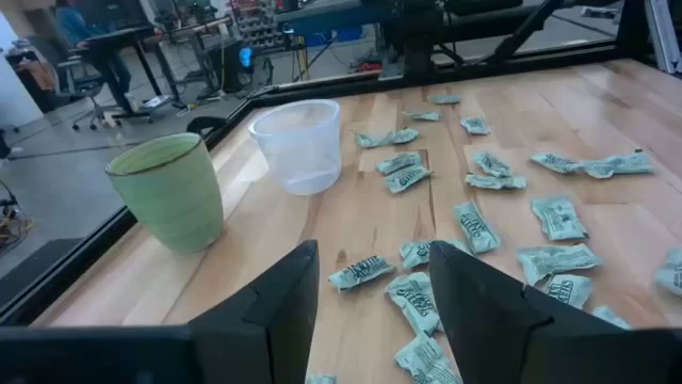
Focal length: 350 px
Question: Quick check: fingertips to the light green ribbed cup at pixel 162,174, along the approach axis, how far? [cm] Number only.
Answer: 16

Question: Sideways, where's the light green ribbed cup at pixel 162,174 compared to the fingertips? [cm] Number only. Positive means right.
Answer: -15

